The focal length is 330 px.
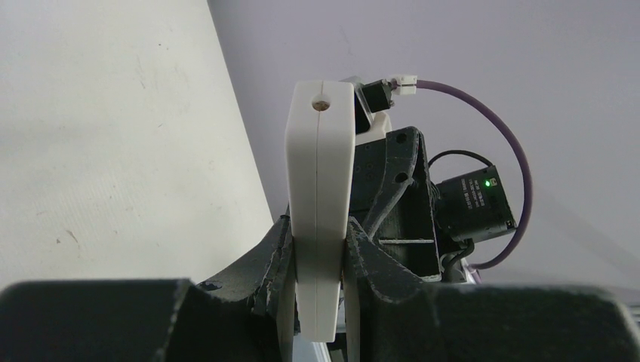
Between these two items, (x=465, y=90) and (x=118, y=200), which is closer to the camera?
(x=118, y=200)

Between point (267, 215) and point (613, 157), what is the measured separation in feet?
2.584

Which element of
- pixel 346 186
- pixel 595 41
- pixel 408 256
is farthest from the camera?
pixel 595 41

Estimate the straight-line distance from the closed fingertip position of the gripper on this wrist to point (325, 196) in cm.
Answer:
4.9

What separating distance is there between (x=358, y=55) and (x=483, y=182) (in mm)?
556

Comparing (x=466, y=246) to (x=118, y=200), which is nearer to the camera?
(x=466, y=246)

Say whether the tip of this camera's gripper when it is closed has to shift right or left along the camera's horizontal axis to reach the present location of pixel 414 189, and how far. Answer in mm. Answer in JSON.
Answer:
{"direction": "right", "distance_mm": 61}

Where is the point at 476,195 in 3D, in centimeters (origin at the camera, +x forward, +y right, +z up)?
(27.1, 12.6, -1.0)

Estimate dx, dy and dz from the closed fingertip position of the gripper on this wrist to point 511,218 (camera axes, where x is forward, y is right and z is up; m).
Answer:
(0.114, 0.152, -0.010)

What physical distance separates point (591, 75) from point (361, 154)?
0.680 meters

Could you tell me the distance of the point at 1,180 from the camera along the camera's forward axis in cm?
32.3

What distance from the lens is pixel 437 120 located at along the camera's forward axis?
74.3 cm

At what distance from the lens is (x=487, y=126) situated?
2.374 feet

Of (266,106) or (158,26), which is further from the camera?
(266,106)

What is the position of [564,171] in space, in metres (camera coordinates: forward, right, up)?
(0.716, 0.529, 0.027)

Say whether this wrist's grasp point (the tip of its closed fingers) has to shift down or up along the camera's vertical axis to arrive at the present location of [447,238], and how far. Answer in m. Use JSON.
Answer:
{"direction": "down", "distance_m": 0.030}

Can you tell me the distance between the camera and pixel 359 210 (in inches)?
9.14

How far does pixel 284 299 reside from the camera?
0.093 metres

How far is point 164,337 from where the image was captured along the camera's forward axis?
34 mm

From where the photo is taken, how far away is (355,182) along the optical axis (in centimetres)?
24.5

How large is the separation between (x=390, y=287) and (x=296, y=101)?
0.059 m

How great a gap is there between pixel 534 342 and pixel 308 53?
0.801m

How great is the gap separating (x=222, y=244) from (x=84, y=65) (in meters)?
0.367

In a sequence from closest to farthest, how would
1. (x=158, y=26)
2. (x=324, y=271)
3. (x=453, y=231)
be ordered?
1. (x=324, y=271)
2. (x=453, y=231)
3. (x=158, y=26)

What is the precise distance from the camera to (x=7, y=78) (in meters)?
0.344

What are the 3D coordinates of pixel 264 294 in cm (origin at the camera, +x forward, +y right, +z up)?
(6.9, -1.3, -2.3)

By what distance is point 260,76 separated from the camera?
79.9 cm
